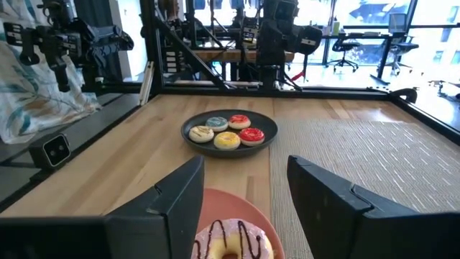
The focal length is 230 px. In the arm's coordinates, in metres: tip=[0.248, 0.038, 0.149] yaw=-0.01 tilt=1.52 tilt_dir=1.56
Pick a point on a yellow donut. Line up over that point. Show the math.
Yellow donut: pixel (227, 141)
Where the gripper would land: below the image
Offset right in the image ≈ -0.020 m
Offset up in the image ≈ 0.291 m
Image right, in the arm's axes = (cos(yaw), sin(yaw)) = (cos(-0.01), sin(-0.01)) = (1.000, -0.010)
Image up, in the arm's axes = (-sin(yaw), cos(yaw)) = (0.010, 1.000)
Move = offset right × image right + offset up × image up = -0.020 × (1.000, -0.010) + 0.291 × (0.010, 1.000) = (-0.017, 0.291) m
New position = tip + move = (0.248, 0.038) + (-0.017, 0.291) = (0.231, 0.329) m
Length of the move = √((-0.017)² + 0.291²) = 0.291 m
Lined up before moving (within 0.02 m)? 0.291 ≥ 0.02, so no
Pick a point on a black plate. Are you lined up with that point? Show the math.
Black plate: pixel (262, 122)
Where the gripper would land: below the image
Offset right in the image ≈ 0.056 m
Offset up in the image ≈ 0.383 m
Image right, in the arm's axes = (cos(yaw), sin(yaw)) = (cos(-0.01), sin(-0.01)) = (1.000, -0.010)
Image up, in the arm's axes = (-sin(yaw), cos(yaw)) = (0.010, 1.000)
Move = offset right × image right + offset up × image up = 0.056 × (1.000, -0.010) + 0.383 × (0.010, 1.000) = (0.060, 0.382) m
New position = tip + move = (0.248, 0.038) + (0.060, 0.382) = (0.308, 0.420) m
Length of the move = √(0.060² + 0.382²) = 0.387 m
Lined up (within 0.02 m)? 0.387 ≥ 0.02, so no
